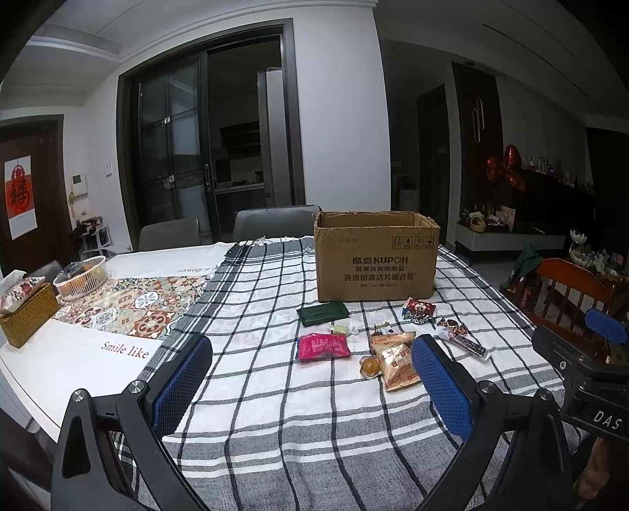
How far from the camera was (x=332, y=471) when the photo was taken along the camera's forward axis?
0.584 feet

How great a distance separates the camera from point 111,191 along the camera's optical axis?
1.513 m

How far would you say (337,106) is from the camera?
4.369ft

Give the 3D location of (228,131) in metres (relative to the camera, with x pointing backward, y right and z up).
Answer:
(-3.246, -1.327, 2.152)

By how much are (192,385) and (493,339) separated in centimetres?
43.5

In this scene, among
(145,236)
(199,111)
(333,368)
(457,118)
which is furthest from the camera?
(457,118)

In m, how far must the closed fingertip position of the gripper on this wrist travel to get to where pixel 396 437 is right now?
0.194

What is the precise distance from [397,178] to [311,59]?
8.935ft

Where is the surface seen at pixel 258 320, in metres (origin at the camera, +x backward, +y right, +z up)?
(-0.437, -0.100, -0.099)

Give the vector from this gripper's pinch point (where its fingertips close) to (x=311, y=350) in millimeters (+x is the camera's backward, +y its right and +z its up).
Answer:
(-198, -1, -82)

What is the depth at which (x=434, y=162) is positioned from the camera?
2788 mm

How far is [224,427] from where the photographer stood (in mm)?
229

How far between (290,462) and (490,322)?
406 mm

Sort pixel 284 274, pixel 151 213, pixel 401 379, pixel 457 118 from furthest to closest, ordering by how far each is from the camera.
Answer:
pixel 457 118, pixel 151 213, pixel 284 274, pixel 401 379

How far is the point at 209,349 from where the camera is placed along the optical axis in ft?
0.334

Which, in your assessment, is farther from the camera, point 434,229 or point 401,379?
point 434,229

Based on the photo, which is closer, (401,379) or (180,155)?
(401,379)

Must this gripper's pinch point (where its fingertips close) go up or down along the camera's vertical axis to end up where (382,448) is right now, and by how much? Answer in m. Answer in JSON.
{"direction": "down", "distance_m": 0.158}

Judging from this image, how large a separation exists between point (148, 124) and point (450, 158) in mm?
3172

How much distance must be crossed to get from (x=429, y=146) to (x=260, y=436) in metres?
3.683

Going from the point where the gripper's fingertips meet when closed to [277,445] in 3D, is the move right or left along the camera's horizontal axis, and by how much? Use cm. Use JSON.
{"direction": "left", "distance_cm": 3.7}

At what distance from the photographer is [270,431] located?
227 mm

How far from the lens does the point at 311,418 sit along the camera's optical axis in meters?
0.245

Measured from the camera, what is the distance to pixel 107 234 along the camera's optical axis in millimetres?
1632

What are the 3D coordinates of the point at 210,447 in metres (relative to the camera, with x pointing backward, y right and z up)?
(-0.199, -0.115, -0.204)

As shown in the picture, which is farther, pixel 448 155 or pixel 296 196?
pixel 448 155

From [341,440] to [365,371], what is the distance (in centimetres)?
10.6
